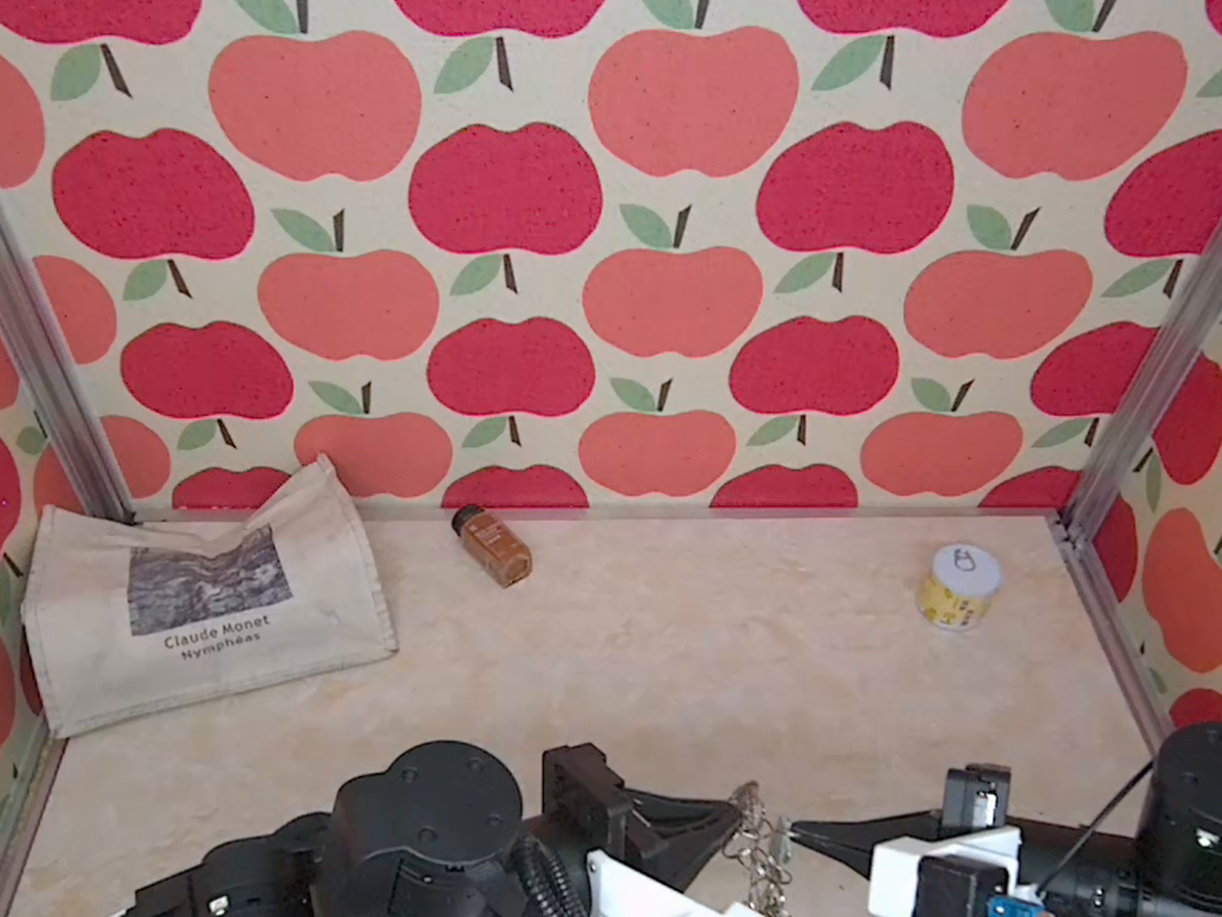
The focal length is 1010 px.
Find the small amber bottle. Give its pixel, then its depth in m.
(492, 544), 1.161 m
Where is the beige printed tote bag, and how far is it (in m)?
(127, 622), 1.033 m
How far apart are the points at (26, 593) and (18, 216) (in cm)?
37.1
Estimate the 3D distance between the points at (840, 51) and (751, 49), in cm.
7.9
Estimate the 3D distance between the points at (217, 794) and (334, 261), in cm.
55.3
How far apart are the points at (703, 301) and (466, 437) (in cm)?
31.7
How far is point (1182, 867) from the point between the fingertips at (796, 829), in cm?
18.0
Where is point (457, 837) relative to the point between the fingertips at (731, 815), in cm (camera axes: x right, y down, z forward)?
-13.3, -2.4, -16.0
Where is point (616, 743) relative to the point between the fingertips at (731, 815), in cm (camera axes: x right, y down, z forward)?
-2.6, 2.7, 49.8
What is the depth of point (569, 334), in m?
1.10
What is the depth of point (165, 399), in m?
1.16
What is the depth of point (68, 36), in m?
0.87
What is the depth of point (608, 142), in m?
0.95
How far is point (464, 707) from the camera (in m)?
1.07
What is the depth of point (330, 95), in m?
0.92
